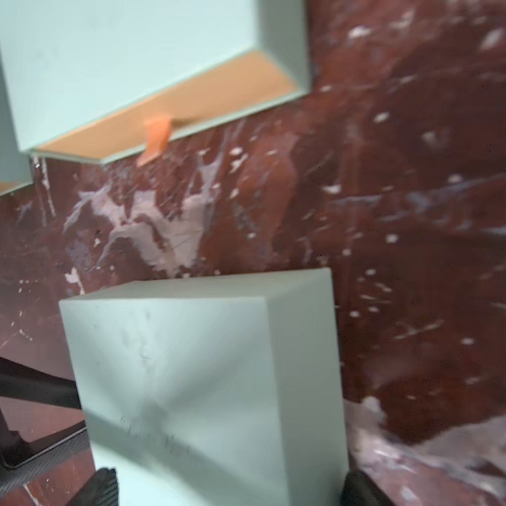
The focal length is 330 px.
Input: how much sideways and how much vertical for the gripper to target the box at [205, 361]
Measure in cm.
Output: Left 0.6 cm / up 3.7 cm
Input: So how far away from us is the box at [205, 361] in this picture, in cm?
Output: Approximately 8.3 cm
